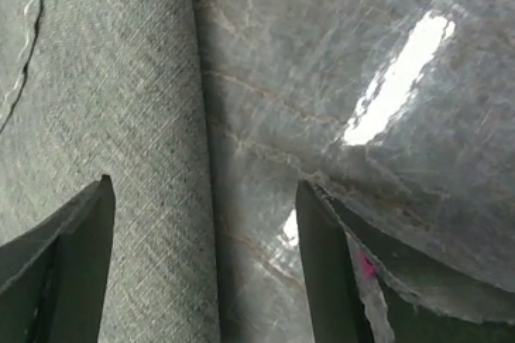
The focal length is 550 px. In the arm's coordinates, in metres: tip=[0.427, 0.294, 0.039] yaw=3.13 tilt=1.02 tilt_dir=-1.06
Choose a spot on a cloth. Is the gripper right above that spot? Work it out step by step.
Cloth: at (31, 52)
Where the gripper would land: (255, 184)
Offset right in the picture ~ -0.099 m
Offset up in the picture ~ 0.045 m
Picture right, in the arm's axes = (cos(yaw), sin(yaw)) = (cos(3.13), sin(3.13)) = (-1.000, 0.012)
Picture up, in the arm's axes = (-sin(yaw), cos(yaw)) = (-0.012, -1.000)
Move = offset right * picture right + offset up * picture up = -0.099 * (-1.000, 0.012) + 0.045 * (-0.012, -1.000) = (0.098, -0.046) m
Goal = tip + move = (0.427, 0.294) + (0.098, -0.046) = (0.525, 0.248) m
Distance to move = sqrt(0.098**2 + (-0.046)**2) = 0.108 m
Lined up (within 0.02 m)? 0.108 >= 0.02, so no
